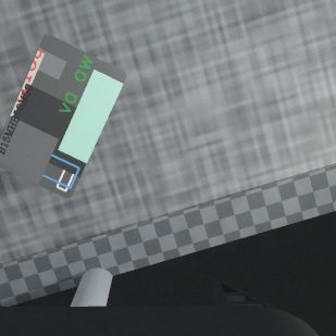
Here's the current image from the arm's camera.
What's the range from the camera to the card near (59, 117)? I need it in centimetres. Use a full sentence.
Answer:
From where the picture was taken, the card near (59, 117) is about 24.2 centimetres away.
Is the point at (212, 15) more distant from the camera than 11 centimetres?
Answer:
Yes.
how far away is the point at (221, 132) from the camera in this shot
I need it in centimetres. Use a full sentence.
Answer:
Looking through the camera, the point at (221, 132) is about 24.8 centimetres away.
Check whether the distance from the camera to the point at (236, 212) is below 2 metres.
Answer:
Yes.
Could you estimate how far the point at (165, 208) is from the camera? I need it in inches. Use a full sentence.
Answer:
The depth of the point at (165, 208) is 10.0 inches.
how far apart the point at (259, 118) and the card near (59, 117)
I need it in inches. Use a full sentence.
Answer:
As the crow flies, the point at (259, 118) to the card near (59, 117) is 4.8 inches.
